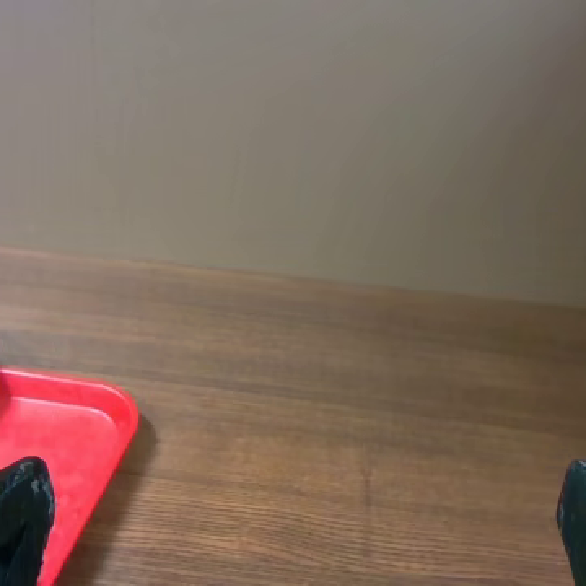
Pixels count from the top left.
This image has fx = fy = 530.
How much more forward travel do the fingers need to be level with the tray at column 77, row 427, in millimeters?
~213 millimeters
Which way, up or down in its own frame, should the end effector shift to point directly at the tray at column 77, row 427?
Down
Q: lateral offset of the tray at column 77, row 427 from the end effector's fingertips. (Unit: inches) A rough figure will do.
Left: 6 inches
